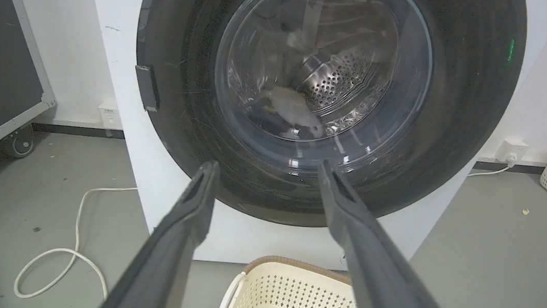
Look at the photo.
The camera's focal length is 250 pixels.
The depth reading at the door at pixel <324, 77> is 396 mm.
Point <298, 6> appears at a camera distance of 329 mm.
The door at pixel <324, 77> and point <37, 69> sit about 1090 mm from each other.
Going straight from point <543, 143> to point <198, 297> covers 1462 mm.
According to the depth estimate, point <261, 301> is 544 mm from the camera.
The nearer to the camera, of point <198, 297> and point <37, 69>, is point <198, 297>.
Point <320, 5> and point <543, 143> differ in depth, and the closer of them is point <320, 5>.
